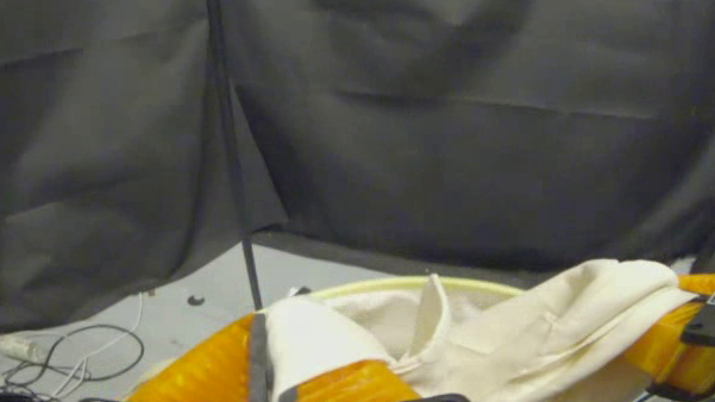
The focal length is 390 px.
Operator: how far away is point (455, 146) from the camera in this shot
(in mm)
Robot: 850 mm
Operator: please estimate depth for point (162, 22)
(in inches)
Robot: 27 in
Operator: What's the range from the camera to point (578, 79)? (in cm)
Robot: 69 cm
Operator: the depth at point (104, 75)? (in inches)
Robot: 25 in
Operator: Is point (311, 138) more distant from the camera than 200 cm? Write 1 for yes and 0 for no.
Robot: 0
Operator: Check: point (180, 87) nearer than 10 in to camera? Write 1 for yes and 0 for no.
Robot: 0
